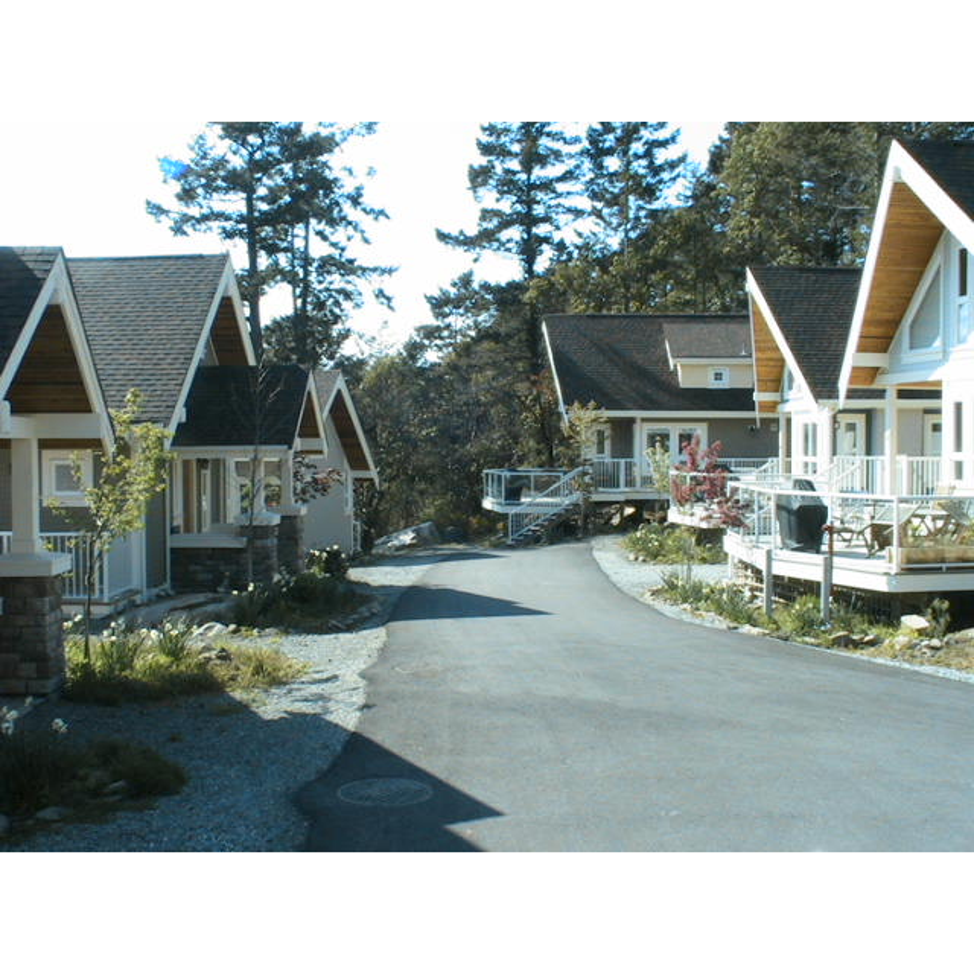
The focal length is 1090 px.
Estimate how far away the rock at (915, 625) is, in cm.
1354.7
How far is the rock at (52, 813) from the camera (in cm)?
695.3
